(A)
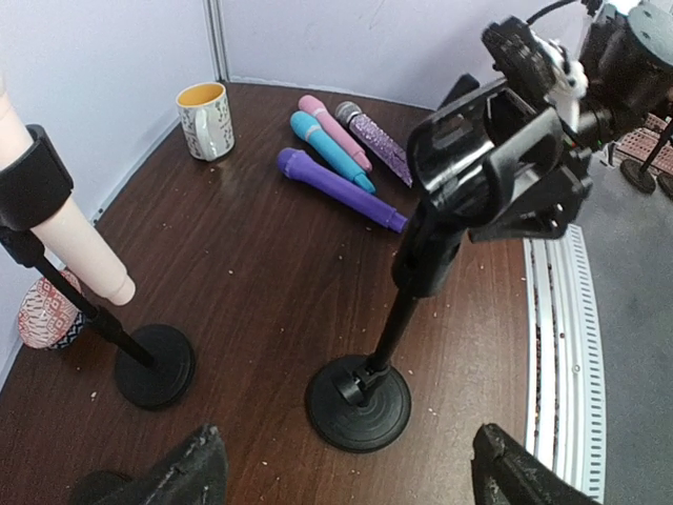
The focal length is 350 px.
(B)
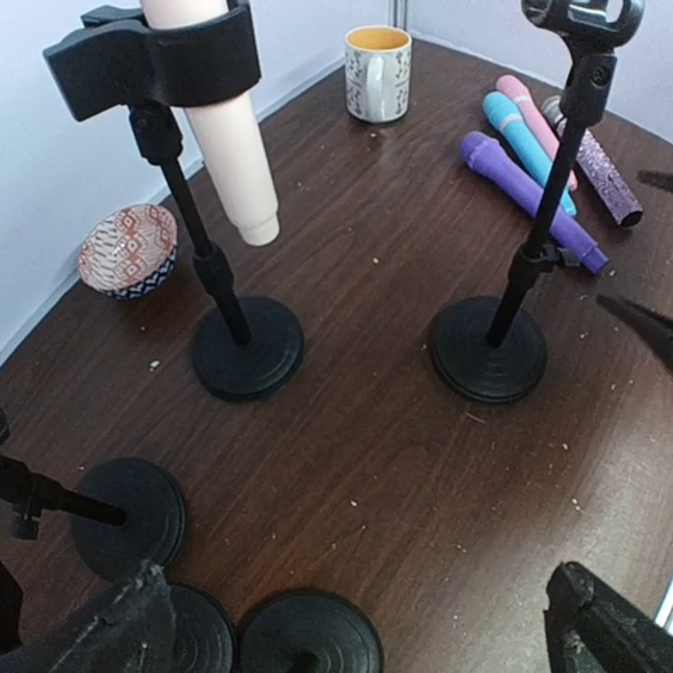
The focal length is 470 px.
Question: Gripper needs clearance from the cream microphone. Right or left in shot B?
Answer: right

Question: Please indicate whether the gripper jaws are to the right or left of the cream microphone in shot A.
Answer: right

